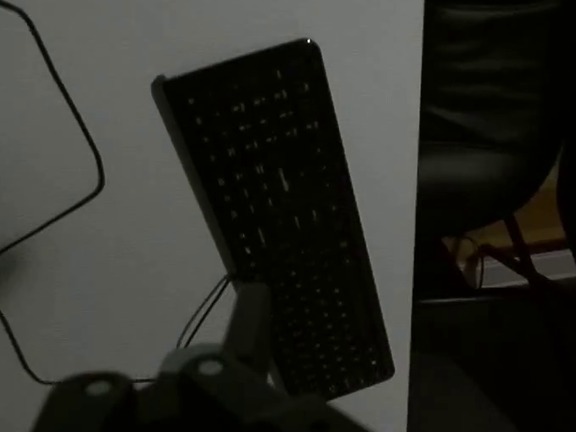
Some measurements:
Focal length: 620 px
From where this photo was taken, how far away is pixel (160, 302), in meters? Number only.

0.679

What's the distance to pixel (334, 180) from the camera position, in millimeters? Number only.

602

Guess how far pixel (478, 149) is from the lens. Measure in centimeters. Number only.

97.4

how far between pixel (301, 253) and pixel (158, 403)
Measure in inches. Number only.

21.0

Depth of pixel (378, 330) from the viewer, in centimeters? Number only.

72.2

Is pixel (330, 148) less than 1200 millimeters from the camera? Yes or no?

Yes.

